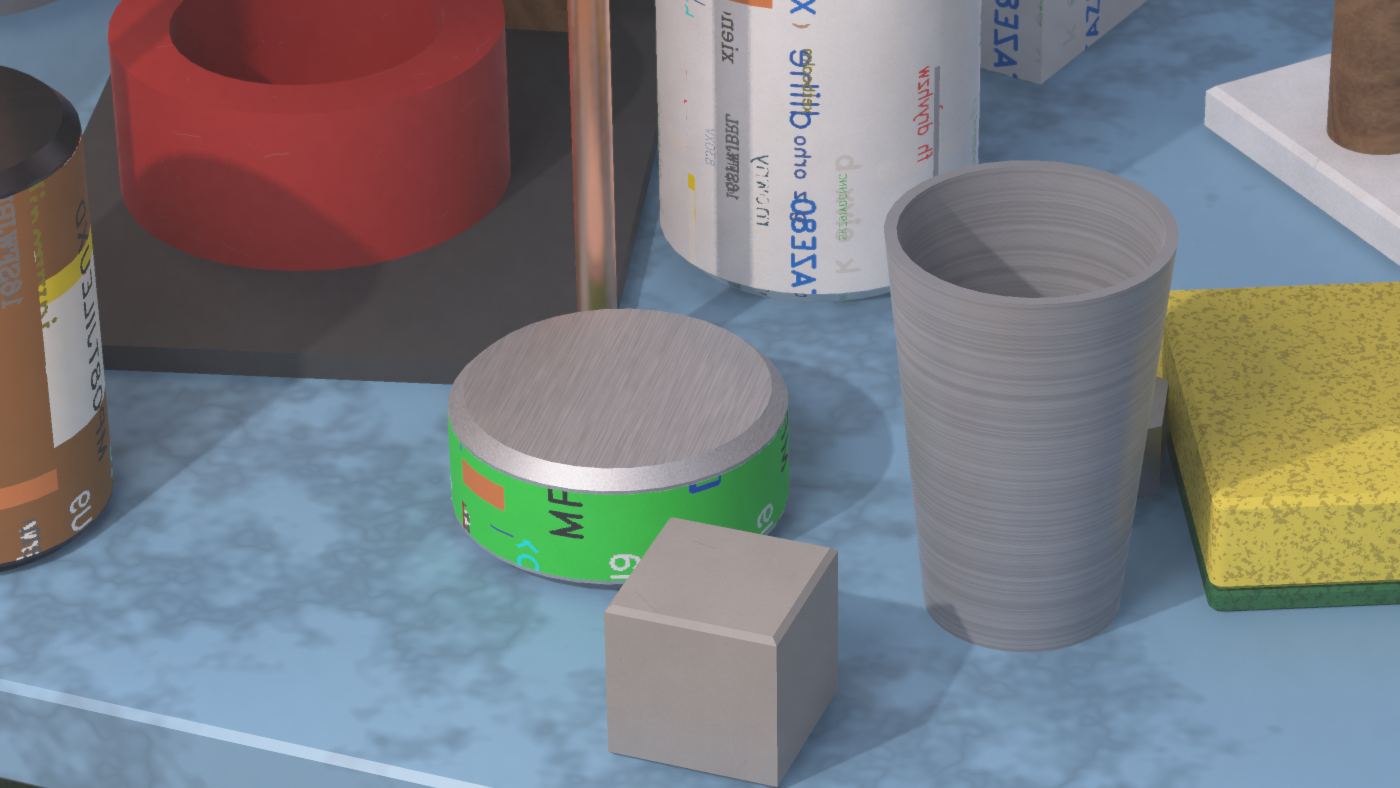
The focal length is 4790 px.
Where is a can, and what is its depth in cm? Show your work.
Position in the image: (614, 440)
Edges: (449, 448), (788, 448)
Span in the image = 788 - 449 = 339 px
Real span: about 8.4 cm
Depth = focal length * real span / span in the image = 4790 * 8.4 / 339 = 118.7 cm
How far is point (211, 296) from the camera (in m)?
1.29
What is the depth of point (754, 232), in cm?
128.2
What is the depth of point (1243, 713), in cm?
112.8
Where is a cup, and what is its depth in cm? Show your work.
Position in the image: (1027, 389)
Edges: (966, 640), (1042, 161)
Span in the image = sqrt((1042 - 966)^2 + (640 - 161)^2) = 485 px
Real span: about 11.7 cm
Depth = focal length * real span / span in the image = 4790 * 11.7 / 485 = 115.6 cm
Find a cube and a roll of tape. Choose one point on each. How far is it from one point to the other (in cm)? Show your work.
Cube: at (722, 651), depth: about 108.9 cm
Roll of tape: at (314, 142), depth: about 127.9 cm
Gap in the image plane: about 16.6 cm
Depth gap = 127.9 - 108.9 = 19.0 cm
Straight-line distance = sqrt(gap in the image plane^2 + depth gap^2) = sqrt(16.6^2 + 19.0^2) = 25.2 cm
